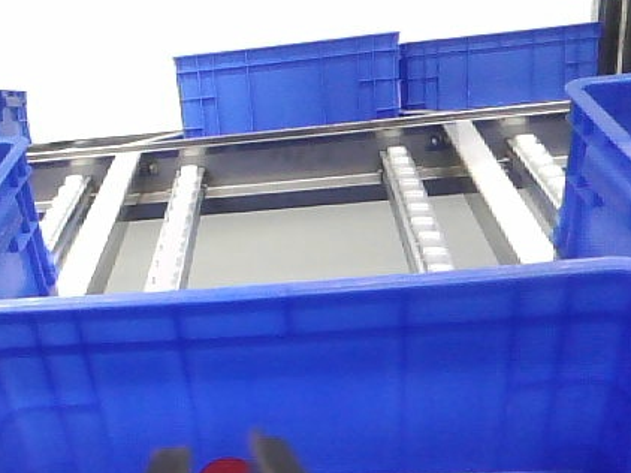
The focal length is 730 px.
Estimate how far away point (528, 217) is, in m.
0.745
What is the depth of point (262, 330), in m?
0.450
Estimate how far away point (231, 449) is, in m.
0.505
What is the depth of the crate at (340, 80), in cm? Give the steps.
Physical size ≈ 39.2 cm
Edges: (180, 98), (397, 74)
Size in pixels = √((397 - 180)² + (98 - 74)²) = 218 px
Depth = focal length × physical size / size in pixels = 730 × 39.2 / 218 = 131.3 cm
